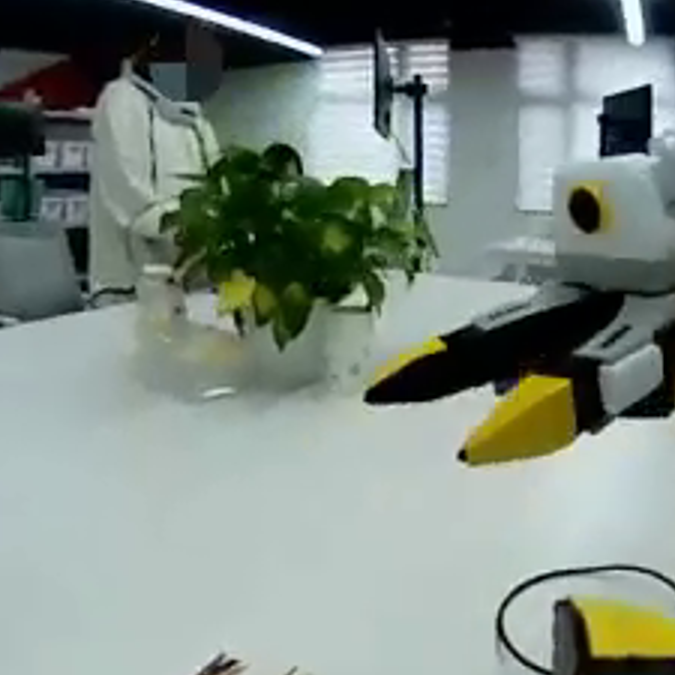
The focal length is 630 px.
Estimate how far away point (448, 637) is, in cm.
36.5
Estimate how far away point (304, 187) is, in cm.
85.6
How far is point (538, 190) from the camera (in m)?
5.164
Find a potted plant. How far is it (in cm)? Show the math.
Pixel: (289, 244)
Edge pixels: (210, 166), (377, 308)
Apparent size = √((377 - 210)² + (308 - 166)²) = 219 px
Real size ≈ 31.3 cm
Depth = focal length × real size / apparent size = 630 × 31.3 / 219 = 90.0 cm
